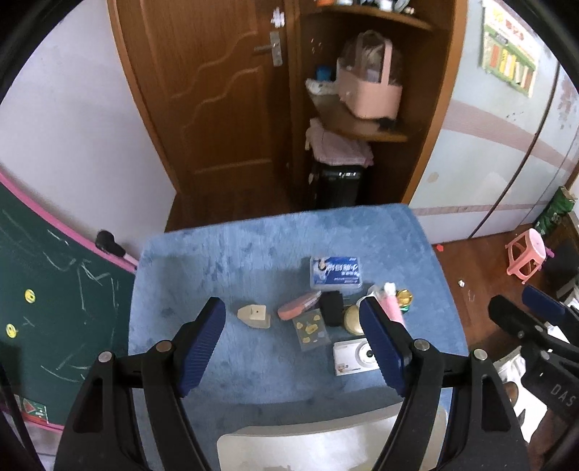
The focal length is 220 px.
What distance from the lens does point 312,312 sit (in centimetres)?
34.0

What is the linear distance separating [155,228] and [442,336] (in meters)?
1.36

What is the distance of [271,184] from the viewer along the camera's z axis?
146.4 centimetres

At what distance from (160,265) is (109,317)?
0.23 metres

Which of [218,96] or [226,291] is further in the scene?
[218,96]

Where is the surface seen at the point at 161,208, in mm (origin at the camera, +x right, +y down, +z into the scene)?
(-788, -206, 1194)

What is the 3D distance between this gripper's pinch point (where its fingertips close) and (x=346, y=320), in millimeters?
245

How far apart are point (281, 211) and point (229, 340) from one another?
1.07 meters

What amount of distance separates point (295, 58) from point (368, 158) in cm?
59.8

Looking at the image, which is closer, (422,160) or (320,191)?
(422,160)

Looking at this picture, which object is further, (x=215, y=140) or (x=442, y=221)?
(x=215, y=140)

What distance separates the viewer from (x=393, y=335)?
0.257 feet

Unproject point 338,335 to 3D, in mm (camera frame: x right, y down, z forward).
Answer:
(79, 153, 339)

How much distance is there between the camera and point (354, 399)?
0.28 meters

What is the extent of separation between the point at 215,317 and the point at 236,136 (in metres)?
1.26

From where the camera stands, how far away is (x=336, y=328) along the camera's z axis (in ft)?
1.14

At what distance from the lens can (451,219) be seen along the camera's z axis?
3.147 ft

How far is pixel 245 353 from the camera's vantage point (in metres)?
0.33

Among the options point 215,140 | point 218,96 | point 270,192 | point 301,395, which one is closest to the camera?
point 301,395

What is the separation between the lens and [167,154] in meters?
1.16

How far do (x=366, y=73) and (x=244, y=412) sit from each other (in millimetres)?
911

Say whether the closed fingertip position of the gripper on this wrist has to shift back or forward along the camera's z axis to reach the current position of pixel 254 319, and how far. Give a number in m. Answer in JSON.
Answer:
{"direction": "forward", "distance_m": 0.179}

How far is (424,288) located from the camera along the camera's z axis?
369 mm

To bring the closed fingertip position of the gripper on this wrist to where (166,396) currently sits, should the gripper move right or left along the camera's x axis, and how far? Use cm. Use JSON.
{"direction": "left", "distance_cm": 3.8}

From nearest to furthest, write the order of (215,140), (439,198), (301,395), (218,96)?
1. (301,395)
2. (439,198)
3. (218,96)
4. (215,140)

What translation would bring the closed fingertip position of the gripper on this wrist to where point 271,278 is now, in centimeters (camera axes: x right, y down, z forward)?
(-3.4, 3.1, 27.1)

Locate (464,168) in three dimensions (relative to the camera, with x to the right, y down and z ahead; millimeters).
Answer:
(708, -300, 659)
